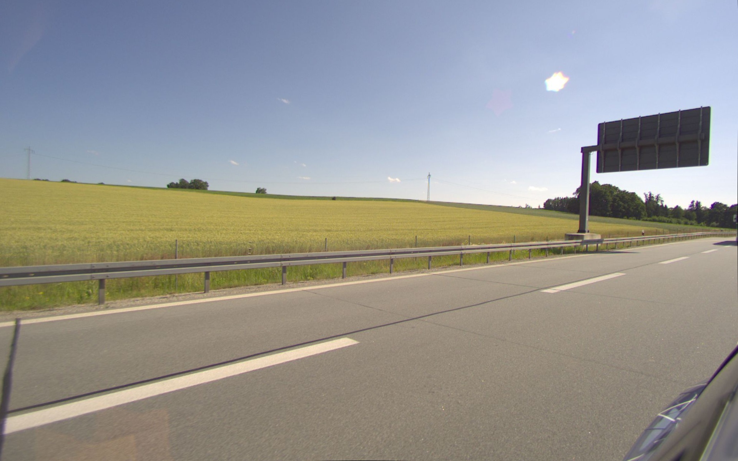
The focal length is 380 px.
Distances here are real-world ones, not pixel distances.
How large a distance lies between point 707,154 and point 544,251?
14.4 metres

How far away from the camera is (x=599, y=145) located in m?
30.9

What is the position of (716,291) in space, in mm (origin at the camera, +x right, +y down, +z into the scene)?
(8231, 1478, 8918)

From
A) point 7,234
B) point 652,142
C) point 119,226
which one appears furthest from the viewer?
point 119,226

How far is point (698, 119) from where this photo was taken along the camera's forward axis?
26.9m

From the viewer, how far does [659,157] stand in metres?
28.5

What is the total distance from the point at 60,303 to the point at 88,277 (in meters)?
1.28

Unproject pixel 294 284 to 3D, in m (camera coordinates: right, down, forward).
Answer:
(-1.82, 1.46, 9.98)

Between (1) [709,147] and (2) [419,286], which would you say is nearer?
(2) [419,286]

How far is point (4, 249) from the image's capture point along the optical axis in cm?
1887

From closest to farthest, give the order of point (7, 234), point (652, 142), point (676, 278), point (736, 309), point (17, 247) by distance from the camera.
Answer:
point (736, 309) < point (676, 278) < point (17, 247) < point (7, 234) < point (652, 142)

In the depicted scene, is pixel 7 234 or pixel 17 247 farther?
pixel 7 234

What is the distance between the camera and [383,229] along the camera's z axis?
151 feet

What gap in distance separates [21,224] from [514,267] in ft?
116

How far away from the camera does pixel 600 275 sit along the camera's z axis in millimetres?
11847

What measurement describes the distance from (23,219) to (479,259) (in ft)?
120

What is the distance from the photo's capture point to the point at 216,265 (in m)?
8.76

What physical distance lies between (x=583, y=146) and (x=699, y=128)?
7.25 metres

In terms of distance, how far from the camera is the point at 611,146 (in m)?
30.3

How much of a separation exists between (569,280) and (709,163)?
24633 mm

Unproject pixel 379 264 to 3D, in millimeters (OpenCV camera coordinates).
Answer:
(647, 1484, 15509)

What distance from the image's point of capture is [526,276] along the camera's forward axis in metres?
11.8

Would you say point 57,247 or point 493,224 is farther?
point 493,224
